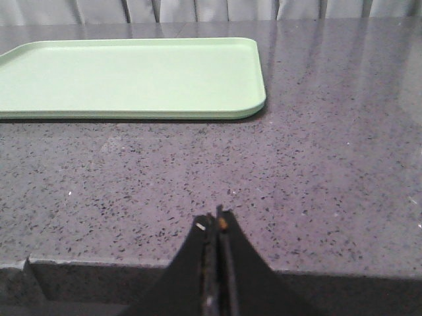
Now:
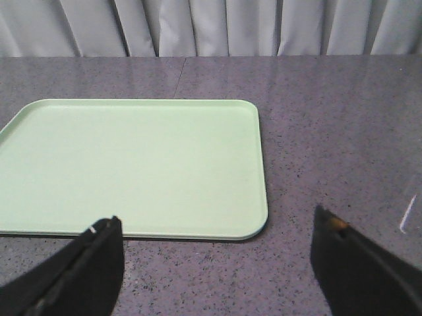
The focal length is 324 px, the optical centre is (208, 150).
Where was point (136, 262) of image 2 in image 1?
[124, 136]
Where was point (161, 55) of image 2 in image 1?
[161, 21]
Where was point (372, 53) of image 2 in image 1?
[370, 16]
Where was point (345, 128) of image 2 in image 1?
[346, 56]
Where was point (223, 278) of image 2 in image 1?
[217, 144]
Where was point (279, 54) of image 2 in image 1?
[278, 19]
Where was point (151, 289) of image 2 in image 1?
[139, 152]
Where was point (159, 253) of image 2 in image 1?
[149, 130]
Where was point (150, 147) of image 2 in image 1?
[145, 68]
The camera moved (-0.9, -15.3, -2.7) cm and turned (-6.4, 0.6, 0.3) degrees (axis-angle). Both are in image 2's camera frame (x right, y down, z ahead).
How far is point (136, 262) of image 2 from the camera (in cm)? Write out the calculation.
Match in image 1: (124, 136)
Lens distortion: small
With the camera's turn undone = (124, 136) rotated by (6.4, -0.6, -0.3) degrees = (119, 100)
Disparity in y = 100 − 262 = -162 px
Pixels from centre = 100 − 150 = -50 px
Depth = (focal length × move down − pixels from centre × move ahead) ÷ disparity = (324 × (-15.3) − (-50) × (-2.7)) ÷ (-162) = (-4957.2 − 135) ÷ (-162) = -5092.2 ÷ (-162) = 31.4 cm
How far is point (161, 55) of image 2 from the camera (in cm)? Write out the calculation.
Match in image 1: (161, 21)
Lens distortion: small
With the camera's turn undone = (161, 21) rotated by (6.4, -0.6, -0.3) degrees = (154, -23)
Disparity in y = -23 − 55 = -78 px
Pixels from centre = -23 − 150 = -173 px
Depth = (focal length × move down − pixels from centre × move ahead) ÷ disparity = (324 × (-15.3) − (-173) × (-2.7)) ÷ (-78) = (-4957.2 − 467.1) ÷ (-78) = -5424.3 ÷ (-78) = 69.5 cm
